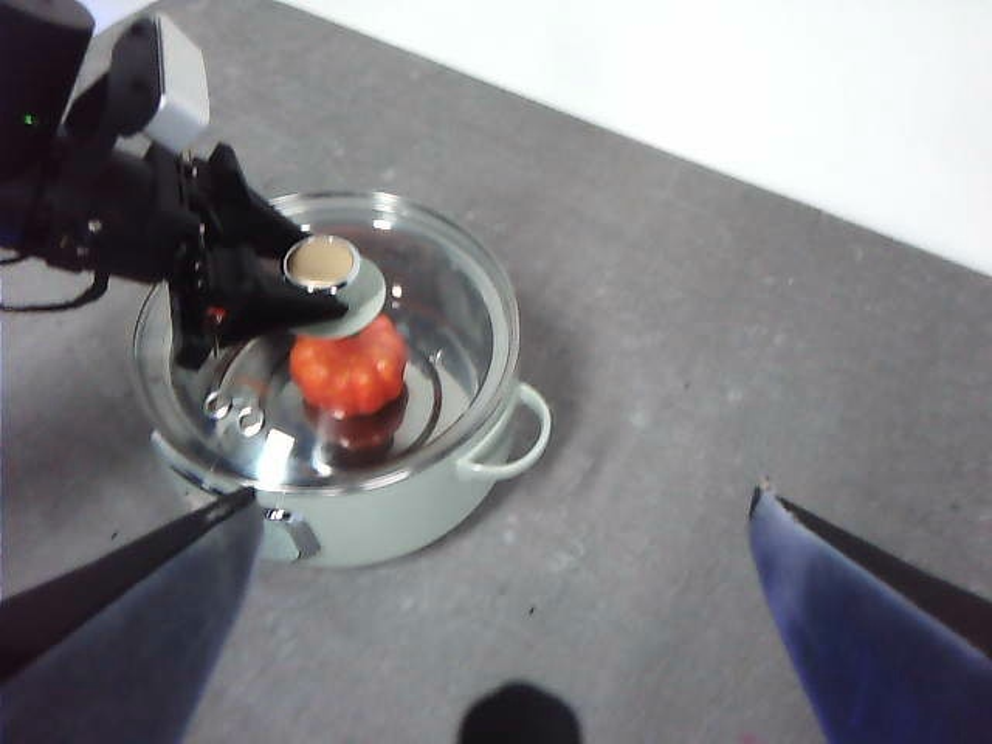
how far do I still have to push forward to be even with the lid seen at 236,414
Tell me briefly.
9.6 inches or so.
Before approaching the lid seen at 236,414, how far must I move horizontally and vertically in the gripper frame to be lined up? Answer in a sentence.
Go 6.0 inches to the left and 3.7 inches down.
